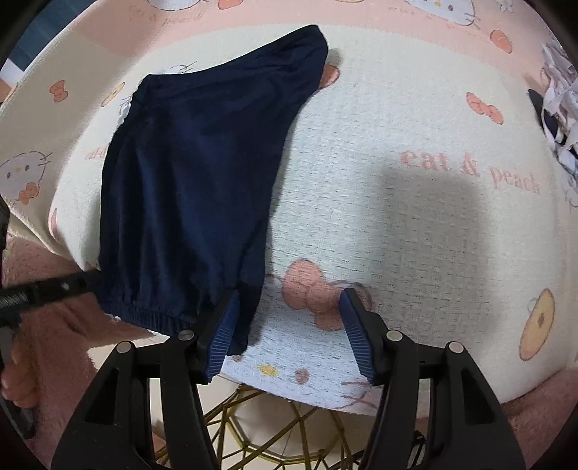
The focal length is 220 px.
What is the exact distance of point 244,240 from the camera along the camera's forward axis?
0.491 ft

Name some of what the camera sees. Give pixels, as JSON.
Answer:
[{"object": "cartoon-print blanket", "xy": [396, 224]}, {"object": "elastic waistband", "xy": [151, 316]}, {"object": "navy shorts", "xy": [188, 187]}]

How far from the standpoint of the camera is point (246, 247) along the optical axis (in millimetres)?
150
